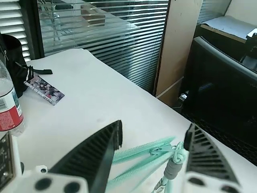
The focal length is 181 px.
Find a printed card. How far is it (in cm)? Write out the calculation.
Location: (44, 89)
Opposite edges: (31, 79), (59, 100)
Span in the image = sqrt((59 - 31)**2 + (100 - 79)**2) = 35 px
Physical span ~ 9.6 cm
Distance = focal length * physical span / span in the image = 181 * 9.6 / 35 = 49.6 cm
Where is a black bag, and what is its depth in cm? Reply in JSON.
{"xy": [14, 56], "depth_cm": 44.4}
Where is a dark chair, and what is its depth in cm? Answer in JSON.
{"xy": [225, 92], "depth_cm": 52.2}
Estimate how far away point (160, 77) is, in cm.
122.2
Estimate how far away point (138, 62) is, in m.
1.19
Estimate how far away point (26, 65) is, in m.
0.47
